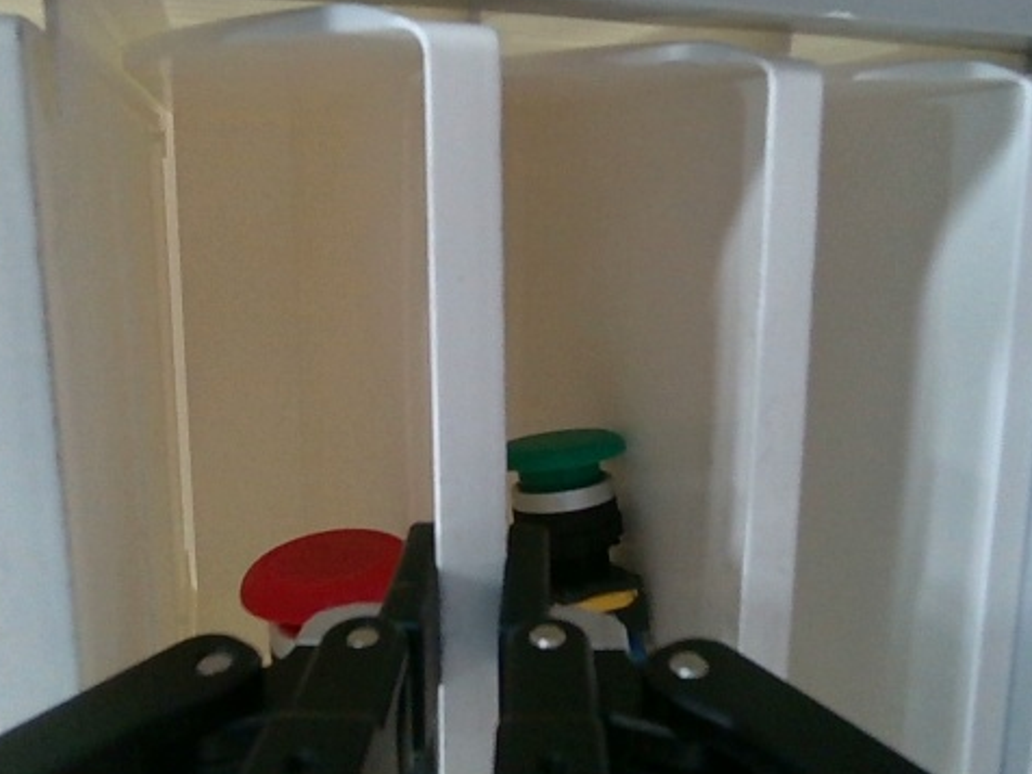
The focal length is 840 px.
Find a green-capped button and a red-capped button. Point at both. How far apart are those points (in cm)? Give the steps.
Green-capped button: pixel (566, 465), depth ≈ 22.5 cm
Red-capped button: pixel (324, 577), depth ≈ 20.2 cm
Offset in the image plane ≈ 6.4 cm
Depth offset = 22.5 − 20.2 = 2.3 cm
Distance = √(offset in the image plane² + depth offset²) = √(6.4² + 2.3²) = 6.8 cm
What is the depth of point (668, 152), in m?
0.192
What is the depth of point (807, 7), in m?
0.149
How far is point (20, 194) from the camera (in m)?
0.117
